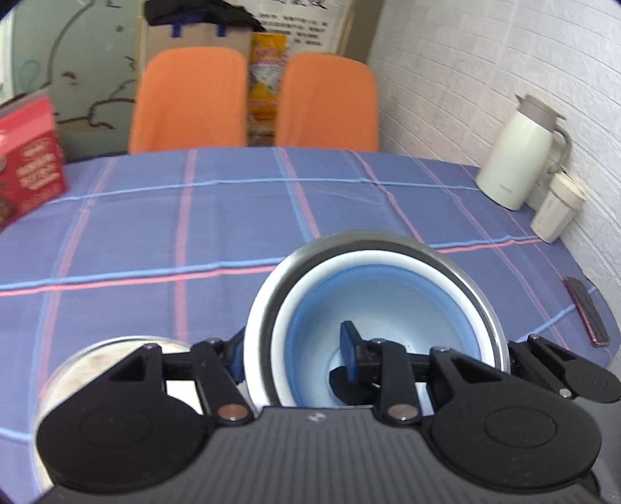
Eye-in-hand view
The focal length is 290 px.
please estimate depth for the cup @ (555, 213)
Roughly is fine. 44 cm
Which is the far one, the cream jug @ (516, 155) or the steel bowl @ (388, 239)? the cream jug
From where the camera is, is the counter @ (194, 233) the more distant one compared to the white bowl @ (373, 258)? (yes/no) yes
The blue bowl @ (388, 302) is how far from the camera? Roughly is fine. 15 cm
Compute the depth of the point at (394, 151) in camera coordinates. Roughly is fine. 109 cm
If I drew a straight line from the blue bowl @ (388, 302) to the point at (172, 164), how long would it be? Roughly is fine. 40 cm
